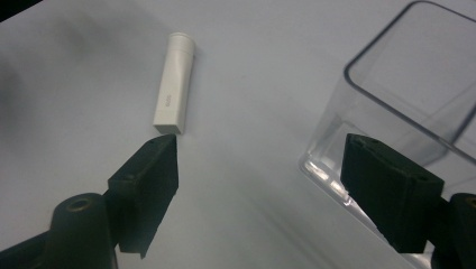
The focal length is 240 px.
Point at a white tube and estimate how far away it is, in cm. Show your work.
Location: (168, 119)
Edges: (161, 81), (188, 85)
Apparent size = √((188 − 161)² + (85 − 81)²) = 27 px
Physical size ≈ 2.1 cm
Depth = focal length × physical size ÷ apparent size = 240 × 2.1 ÷ 27 = 18.7 cm
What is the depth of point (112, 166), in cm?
18.6
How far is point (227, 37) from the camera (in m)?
0.241
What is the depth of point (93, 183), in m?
0.181
